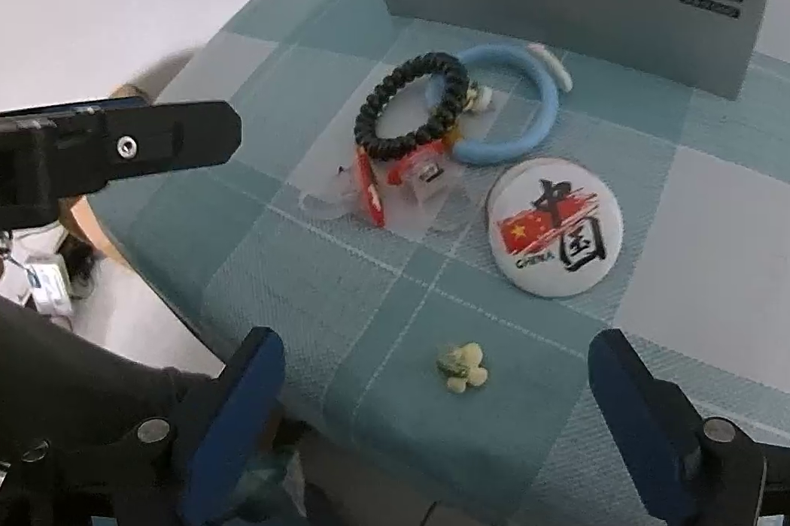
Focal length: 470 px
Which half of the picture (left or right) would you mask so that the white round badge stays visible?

left

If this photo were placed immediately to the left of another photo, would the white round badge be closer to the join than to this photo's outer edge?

yes

